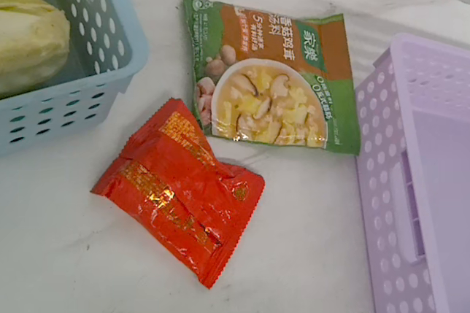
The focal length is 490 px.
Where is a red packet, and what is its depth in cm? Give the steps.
Position in the image: (191, 195)
Endpoints: (129, 140), (241, 233)
Span in pixels = sqrt((241 - 129)^2 + (233 - 140)^2) = 146 px
True span ≈ 9.7 cm
Distance = focal length * true span / span in pixels = 490 * 9.7 / 146 = 32.6 cm
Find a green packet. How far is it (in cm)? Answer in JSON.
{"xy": [268, 65], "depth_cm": 40.8}
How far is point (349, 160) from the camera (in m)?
0.42
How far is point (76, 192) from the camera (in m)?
0.32
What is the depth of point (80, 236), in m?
0.31
